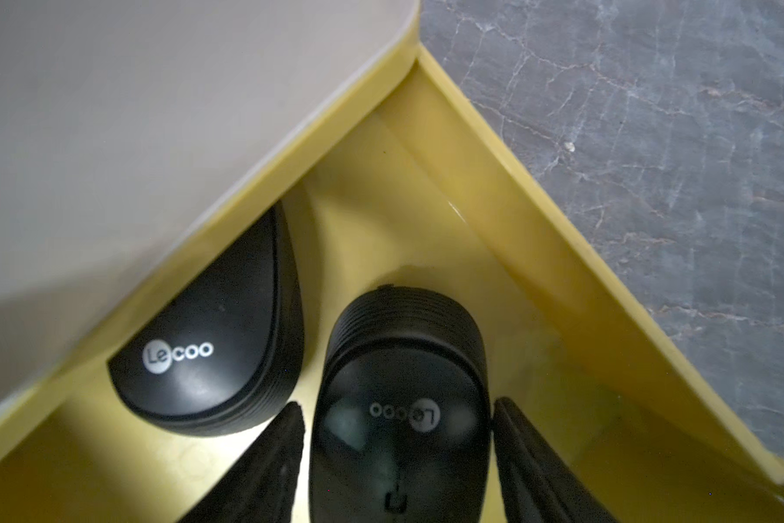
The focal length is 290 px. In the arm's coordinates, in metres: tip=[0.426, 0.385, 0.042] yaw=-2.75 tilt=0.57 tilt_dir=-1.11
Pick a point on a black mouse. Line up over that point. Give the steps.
Black mouse: pixel (401, 418)
Spot straight below the gripper: (393, 422)
Error right in the picture ≈ 0.003 m
Error up in the picture ≈ 0.007 m
Picture right, in the arm's axes = (cos(yaw), sin(yaw)) = (cos(-2.75), sin(-2.75)) = (-0.924, -0.382)
Picture up, in the arm's axes = (-sin(yaw), cos(yaw)) = (0.382, -0.924)
Move = error right × picture right + error up × picture up = 0.003 × (-0.924, -0.382) + 0.007 × (0.382, -0.924) = (0.000, -0.008) m
New position = tip + move = (0.426, 0.385) + (0.000, -0.008) = (0.426, 0.377) m
Distance to move = √(0.000² + (-0.008)²) = 0.008 m
Lined up to begin with (within 0.02 m)? 0.008 < 0.02, so yes
